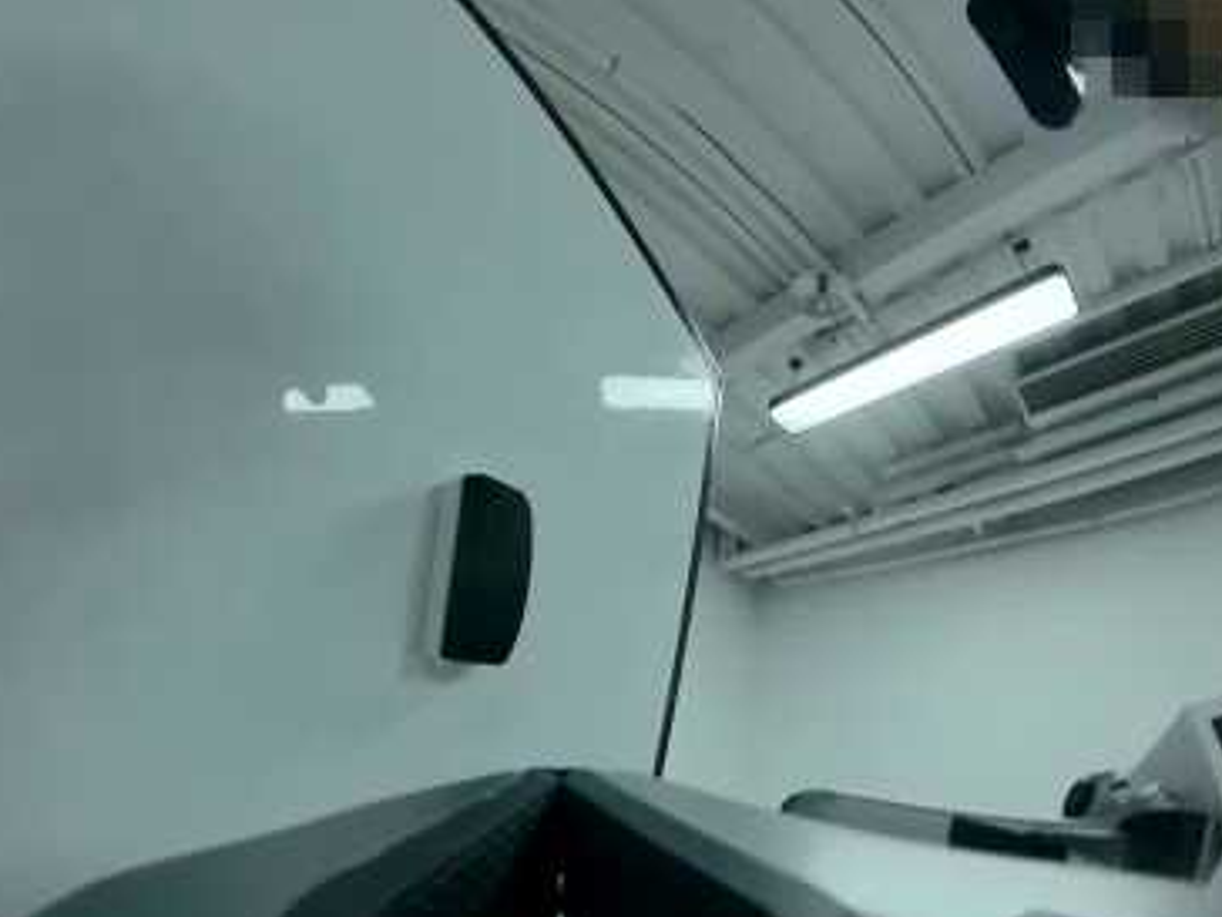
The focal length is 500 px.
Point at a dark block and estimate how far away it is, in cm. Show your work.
Pixel: (485, 565)
Endpoints: (460, 667), (485, 474)
Span in the image = √((485 - 460)² + (667 - 474)²) = 195 px
Actual span ≈ 11.6 cm
Distance from the camera = focal length × actual span / span in the image = 500 × 11.6 / 195 = 29.7 cm
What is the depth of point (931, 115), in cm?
102.0
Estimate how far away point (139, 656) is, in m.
0.166
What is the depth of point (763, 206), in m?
1.280
